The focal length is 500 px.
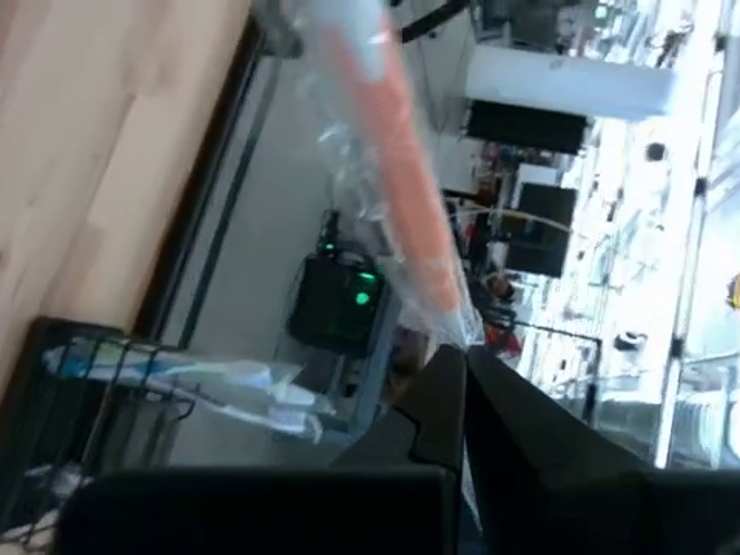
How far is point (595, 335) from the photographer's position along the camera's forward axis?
13.782 feet

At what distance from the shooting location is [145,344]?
0.374 m

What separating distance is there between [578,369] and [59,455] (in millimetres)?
4373

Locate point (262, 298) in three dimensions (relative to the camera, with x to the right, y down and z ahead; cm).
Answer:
(-52.2, 10.4, 254.4)

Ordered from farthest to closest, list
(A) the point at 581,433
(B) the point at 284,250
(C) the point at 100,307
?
(B) the point at 284,250 → (C) the point at 100,307 → (A) the point at 581,433

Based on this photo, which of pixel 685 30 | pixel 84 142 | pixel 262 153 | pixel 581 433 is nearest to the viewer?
pixel 581 433

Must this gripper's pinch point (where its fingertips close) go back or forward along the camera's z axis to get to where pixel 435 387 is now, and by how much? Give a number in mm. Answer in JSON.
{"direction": "back", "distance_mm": 27}

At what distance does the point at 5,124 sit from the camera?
0.335 m

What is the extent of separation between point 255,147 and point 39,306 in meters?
1.909

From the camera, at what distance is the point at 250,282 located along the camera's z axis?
2.395 metres

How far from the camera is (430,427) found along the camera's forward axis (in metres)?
0.068

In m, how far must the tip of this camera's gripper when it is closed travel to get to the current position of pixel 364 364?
2.970

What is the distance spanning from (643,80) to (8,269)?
5351 mm

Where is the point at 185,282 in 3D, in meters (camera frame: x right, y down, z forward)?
(-0.180, 0.005, 0.514)

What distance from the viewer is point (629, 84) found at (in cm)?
455.2

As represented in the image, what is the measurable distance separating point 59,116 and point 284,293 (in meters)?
2.434

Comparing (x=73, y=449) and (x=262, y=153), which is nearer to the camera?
(x=73, y=449)

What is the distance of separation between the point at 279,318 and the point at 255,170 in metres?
0.885

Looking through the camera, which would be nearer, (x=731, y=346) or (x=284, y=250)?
(x=284, y=250)

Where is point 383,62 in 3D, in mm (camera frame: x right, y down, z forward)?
(3, -38, 89)

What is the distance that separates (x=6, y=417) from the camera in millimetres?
376

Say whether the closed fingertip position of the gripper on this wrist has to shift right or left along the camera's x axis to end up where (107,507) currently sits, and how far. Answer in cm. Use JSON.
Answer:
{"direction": "left", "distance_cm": 3.9}

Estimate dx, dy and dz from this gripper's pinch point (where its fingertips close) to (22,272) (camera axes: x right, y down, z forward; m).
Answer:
(-0.260, -0.022, 0.261)

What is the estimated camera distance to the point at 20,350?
38.1cm

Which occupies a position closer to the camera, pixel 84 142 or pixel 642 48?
pixel 84 142

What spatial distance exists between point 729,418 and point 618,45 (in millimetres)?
3544

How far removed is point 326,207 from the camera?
10.055 feet
